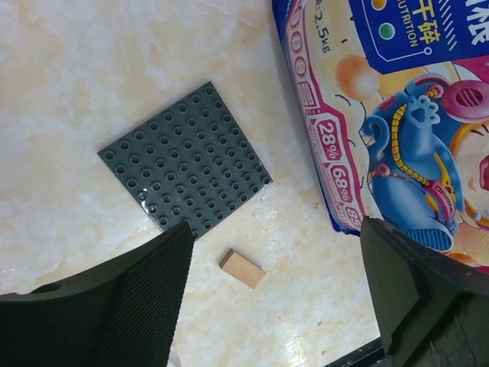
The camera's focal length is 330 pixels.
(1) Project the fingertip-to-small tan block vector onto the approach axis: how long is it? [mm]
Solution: 87 mm
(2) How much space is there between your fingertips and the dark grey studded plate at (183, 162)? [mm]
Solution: 211 mm
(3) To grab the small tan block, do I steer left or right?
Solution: left
